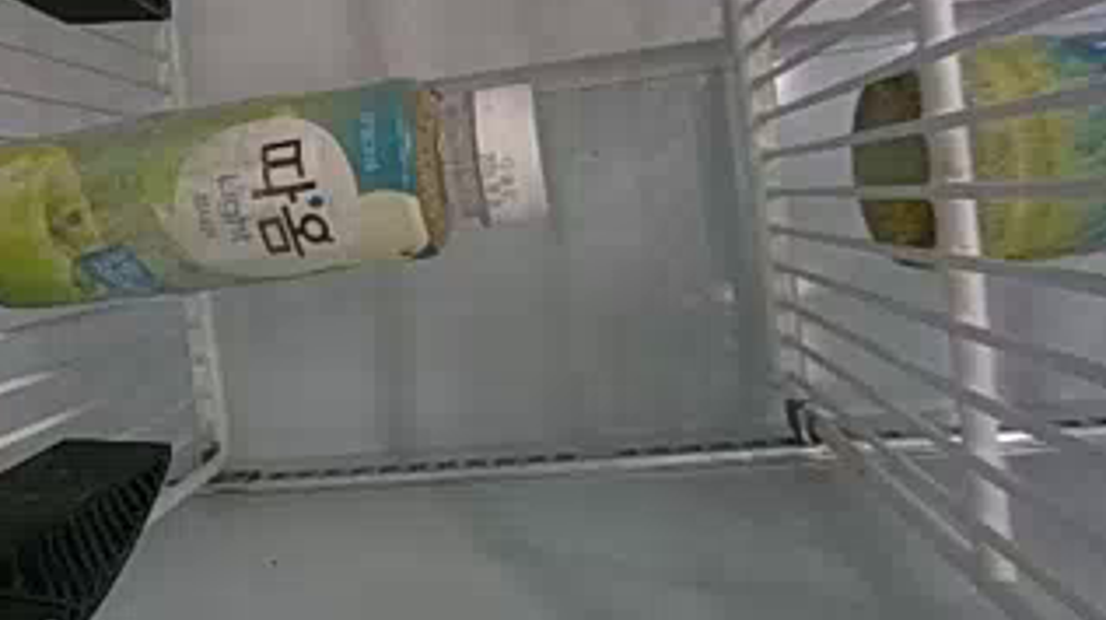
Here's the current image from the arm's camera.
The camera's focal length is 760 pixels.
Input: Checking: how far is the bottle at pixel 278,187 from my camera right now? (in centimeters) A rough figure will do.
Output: Around 21 centimeters.
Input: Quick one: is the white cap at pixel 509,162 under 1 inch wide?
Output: yes
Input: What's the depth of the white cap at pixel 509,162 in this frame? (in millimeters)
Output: Estimated at 210 millimeters.
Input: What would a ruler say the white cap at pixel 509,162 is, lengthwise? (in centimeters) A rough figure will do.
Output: Best guess, 4 centimeters.
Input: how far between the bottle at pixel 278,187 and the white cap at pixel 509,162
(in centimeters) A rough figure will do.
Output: Close to 6 centimeters.
